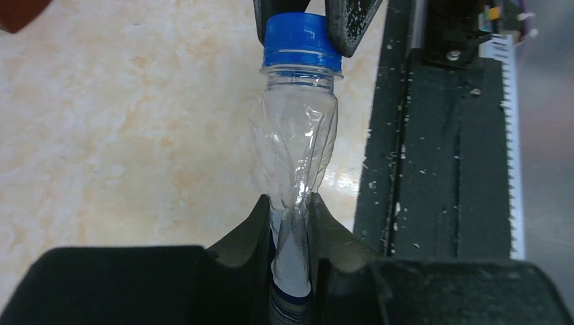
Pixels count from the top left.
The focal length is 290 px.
Prompt: How far does the camera sit from pixel [145, 263] (millimeters)?
Response: roughly 32 millimeters

Prompt: Which is nearest the camera out of pixel [208, 35] and pixel [195, 200]?
Response: pixel [195, 200]

Prompt: Where along the depth axis is pixel [34, 256], counting from the camera (millimeters)?
Response: roughly 263 millimeters

Prompt: How far is pixel [38, 135] from where the picture was taken (millimeters)?
Response: roughly 303 millimeters

